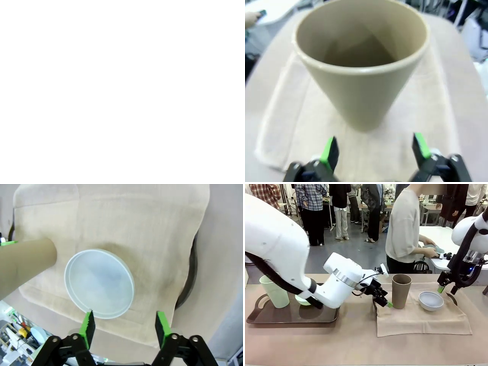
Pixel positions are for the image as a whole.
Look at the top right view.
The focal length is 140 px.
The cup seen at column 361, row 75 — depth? Its depth is about 6.4 centimeters.
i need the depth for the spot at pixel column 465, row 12 Roughly 129.7 centimeters.
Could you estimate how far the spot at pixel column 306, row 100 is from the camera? It's 23.3 centimeters away.
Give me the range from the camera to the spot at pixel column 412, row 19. I'd estimate 9.0 centimeters.
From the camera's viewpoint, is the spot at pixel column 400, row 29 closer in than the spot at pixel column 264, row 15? yes
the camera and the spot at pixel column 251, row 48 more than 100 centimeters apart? yes
